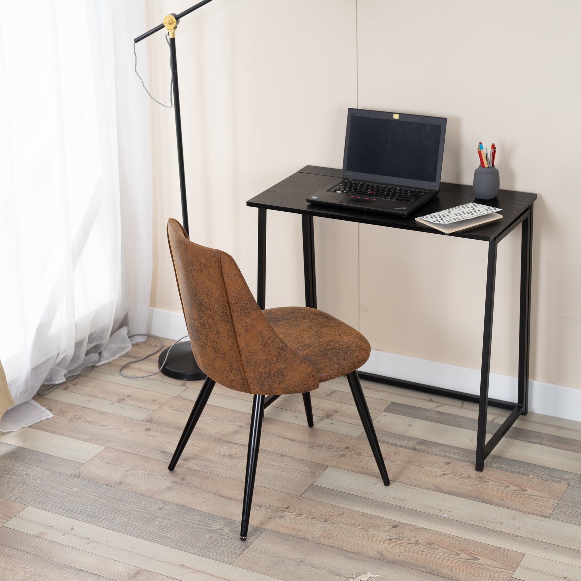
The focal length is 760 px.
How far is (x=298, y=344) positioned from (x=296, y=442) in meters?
0.47

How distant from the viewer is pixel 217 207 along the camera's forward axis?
2910mm

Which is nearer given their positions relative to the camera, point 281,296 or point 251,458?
point 251,458

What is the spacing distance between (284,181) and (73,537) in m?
1.27

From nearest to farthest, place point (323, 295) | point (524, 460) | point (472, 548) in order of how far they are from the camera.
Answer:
1. point (472, 548)
2. point (524, 460)
3. point (323, 295)

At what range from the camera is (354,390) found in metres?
2.12

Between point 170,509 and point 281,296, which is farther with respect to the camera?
point 281,296

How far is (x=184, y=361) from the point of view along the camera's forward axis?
290cm

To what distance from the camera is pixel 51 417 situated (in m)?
2.61

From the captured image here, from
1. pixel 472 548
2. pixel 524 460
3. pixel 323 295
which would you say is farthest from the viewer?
pixel 323 295

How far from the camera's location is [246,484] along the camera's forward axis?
198 centimetres

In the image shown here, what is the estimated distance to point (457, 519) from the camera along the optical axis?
2.05m

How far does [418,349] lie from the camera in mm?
2697

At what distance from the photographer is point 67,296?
2680 mm

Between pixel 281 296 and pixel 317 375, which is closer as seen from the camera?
pixel 317 375

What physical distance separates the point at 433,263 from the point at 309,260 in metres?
0.42

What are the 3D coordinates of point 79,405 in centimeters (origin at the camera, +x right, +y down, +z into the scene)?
(-74, 40, 268)

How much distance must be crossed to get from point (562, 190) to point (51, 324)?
1.76 meters

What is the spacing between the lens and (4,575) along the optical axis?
1912mm

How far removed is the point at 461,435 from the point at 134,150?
5.15ft

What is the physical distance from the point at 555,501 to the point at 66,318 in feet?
5.64

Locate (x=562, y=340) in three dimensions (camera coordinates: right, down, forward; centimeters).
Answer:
(87, 16, 243)

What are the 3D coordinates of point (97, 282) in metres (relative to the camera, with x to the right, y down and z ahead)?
(-0.73, -0.03, 2.90)
